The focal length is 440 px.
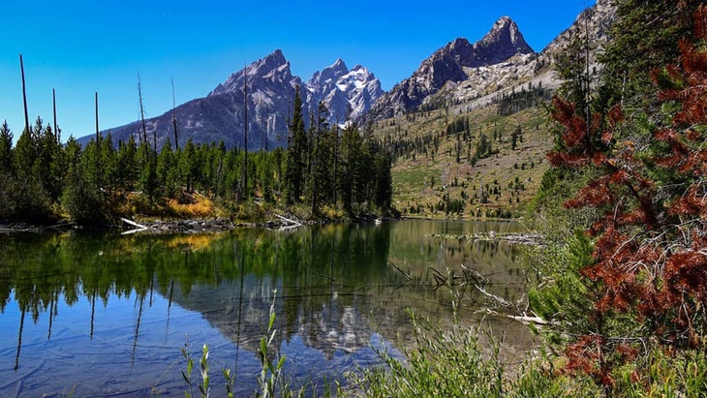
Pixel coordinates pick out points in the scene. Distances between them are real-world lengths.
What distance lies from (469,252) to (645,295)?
29.2 metres

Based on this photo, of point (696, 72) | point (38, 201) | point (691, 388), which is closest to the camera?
point (691, 388)

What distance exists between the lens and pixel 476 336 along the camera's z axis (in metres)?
4.24

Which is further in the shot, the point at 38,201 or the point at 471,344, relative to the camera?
the point at 38,201

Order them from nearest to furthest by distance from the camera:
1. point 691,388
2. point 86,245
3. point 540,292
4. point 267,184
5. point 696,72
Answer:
point 691,388 < point 696,72 < point 540,292 < point 86,245 < point 267,184

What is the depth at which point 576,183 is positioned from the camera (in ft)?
53.1

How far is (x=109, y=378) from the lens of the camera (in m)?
8.48

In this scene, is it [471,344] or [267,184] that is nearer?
[471,344]

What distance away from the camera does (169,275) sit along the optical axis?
63.8 feet

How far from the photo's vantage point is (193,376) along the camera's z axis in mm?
8930

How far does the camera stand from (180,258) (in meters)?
24.9

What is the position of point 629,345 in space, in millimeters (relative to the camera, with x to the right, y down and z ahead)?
(3293, 1748, 5258)

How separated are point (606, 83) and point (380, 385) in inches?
1182

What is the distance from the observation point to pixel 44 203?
40.6 meters

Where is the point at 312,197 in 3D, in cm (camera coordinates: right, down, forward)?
(-610, -29, 6525)

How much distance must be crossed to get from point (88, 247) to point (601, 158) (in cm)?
3045

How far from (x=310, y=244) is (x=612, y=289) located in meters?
30.1

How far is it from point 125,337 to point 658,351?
11.2 m

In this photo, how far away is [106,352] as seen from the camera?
32.7ft

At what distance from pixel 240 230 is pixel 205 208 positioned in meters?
8.29

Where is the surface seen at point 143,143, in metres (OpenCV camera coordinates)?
(-31.10, -8.19, 65.25)

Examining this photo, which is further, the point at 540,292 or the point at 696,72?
the point at 540,292

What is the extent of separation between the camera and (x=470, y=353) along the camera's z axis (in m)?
3.88
